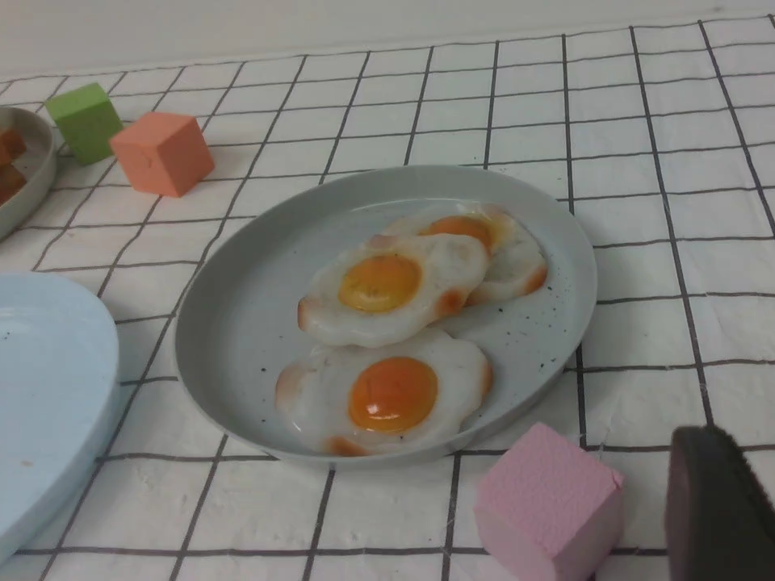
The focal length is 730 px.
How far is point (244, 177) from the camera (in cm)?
44.1
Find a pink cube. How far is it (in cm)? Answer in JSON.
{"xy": [550, 501], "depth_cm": 22.2}
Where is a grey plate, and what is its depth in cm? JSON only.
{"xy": [231, 322], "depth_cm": 34.3}
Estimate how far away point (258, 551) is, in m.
0.259
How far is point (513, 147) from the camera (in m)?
0.433
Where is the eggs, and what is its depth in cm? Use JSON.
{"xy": [384, 286], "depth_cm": 32.5}
